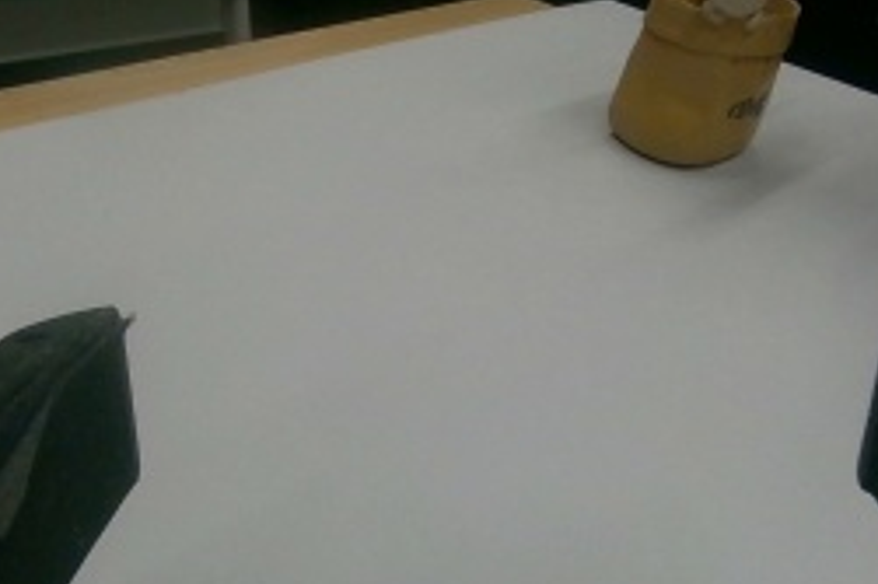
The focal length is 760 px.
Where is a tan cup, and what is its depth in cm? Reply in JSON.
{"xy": [701, 71], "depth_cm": 36.6}
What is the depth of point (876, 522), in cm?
22.4
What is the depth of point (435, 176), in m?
0.371
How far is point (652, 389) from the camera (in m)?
0.263
